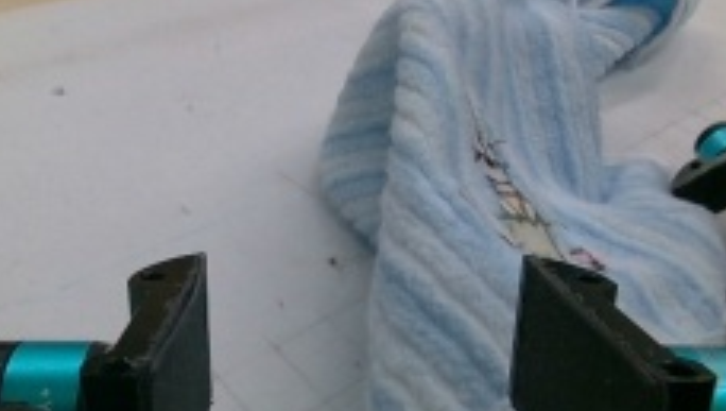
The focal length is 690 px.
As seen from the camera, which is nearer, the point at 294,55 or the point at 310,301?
the point at 310,301

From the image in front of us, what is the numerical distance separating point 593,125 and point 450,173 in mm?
97

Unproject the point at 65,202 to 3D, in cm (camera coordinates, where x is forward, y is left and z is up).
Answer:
(23.6, 10.5, 0.1)

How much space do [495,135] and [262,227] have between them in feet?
0.275

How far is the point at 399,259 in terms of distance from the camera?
17.6 centimetres

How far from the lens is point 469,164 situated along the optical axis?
0.209 metres

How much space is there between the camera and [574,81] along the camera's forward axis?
0.264 meters

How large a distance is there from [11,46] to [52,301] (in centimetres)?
17.9

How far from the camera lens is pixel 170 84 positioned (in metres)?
0.313

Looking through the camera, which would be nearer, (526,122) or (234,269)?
(234,269)

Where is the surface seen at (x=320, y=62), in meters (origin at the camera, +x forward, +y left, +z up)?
(0.349, 0.022, 0.070)

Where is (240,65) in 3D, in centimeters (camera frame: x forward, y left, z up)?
(33.4, 5.9, 6.7)

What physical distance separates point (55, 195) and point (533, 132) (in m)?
0.170

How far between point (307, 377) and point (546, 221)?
0.088 meters

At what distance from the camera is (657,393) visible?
71 mm

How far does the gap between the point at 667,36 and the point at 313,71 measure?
0.192m

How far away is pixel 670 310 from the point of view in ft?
0.677

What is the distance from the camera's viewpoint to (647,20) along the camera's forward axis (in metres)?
0.373

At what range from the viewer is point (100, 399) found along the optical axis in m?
0.069

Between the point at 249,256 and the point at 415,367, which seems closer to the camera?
the point at 415,367

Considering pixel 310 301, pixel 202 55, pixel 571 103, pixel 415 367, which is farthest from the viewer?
pixel 202 55

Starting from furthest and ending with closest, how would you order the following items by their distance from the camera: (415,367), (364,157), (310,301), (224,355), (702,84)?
1. (702,84)
2. (364,157)
3. (310,301)
4. (224,355)
5. (415,367)

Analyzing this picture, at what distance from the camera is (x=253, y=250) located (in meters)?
0.230
